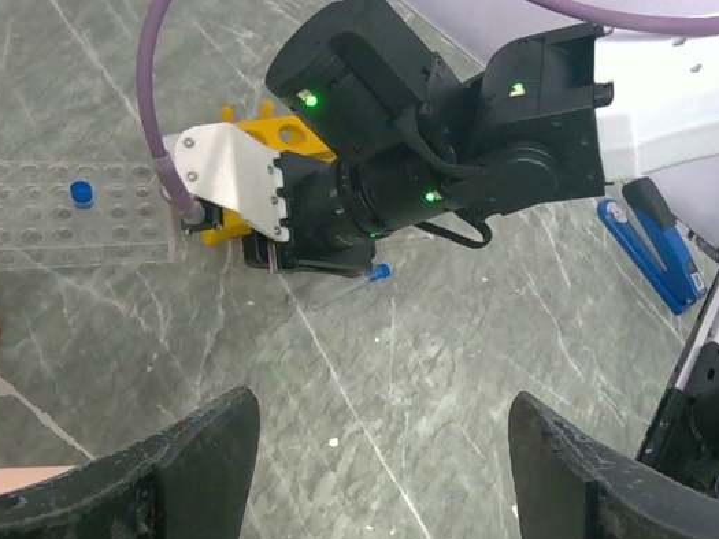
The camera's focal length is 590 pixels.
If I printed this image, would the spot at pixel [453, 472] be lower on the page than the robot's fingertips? yes
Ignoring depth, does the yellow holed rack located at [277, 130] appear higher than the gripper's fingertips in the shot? yes
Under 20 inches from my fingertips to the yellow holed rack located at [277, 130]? yes
